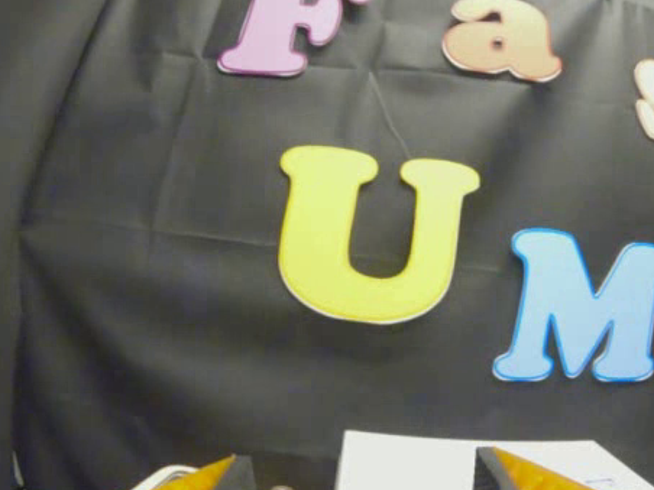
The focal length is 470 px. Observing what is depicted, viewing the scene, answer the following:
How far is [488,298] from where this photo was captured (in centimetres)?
79.1

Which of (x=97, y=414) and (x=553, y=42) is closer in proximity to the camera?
(x=97, y=414)

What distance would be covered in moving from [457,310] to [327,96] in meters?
0.529

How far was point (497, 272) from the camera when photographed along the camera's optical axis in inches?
31.44

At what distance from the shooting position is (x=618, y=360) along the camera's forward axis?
0.749 metres

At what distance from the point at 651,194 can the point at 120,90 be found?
1133 millimetres

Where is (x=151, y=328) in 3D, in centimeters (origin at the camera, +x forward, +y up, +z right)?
(77.3, -16.8, -31.6)

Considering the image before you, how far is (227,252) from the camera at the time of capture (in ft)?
2.634

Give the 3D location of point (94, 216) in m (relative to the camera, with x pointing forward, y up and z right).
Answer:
(0.798, 0.063, -0.441)

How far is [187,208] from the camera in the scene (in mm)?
819

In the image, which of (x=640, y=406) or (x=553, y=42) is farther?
(x=553, y=42)

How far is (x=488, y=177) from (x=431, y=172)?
0.112 metres

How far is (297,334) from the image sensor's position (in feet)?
2.552

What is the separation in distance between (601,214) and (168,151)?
0.857 m

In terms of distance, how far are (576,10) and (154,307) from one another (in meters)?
1.183

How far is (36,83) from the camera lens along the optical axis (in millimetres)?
727

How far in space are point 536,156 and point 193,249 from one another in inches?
26.80

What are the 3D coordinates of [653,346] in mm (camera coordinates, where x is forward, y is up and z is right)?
(746, -232, 656)

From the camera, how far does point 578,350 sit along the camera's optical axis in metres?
0.762

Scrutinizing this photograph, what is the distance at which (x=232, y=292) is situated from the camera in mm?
784
